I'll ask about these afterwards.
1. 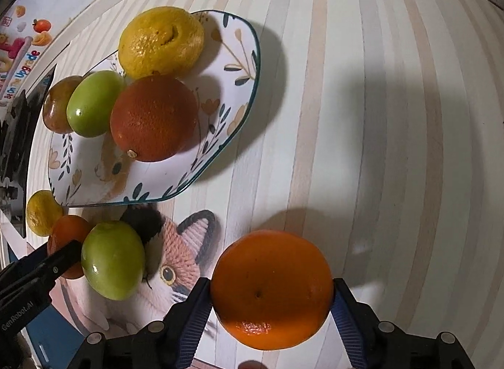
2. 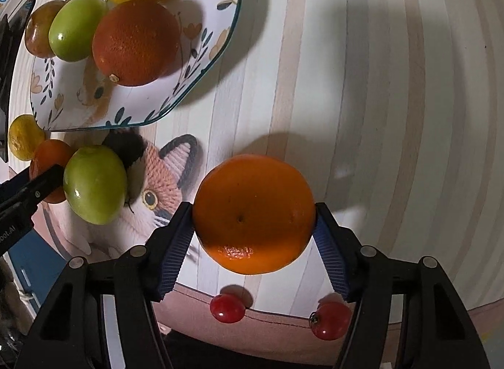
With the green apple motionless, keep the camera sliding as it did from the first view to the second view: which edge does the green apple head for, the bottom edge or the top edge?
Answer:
The top edge
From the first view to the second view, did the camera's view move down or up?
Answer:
Down
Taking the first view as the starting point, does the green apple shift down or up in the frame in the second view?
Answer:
Up
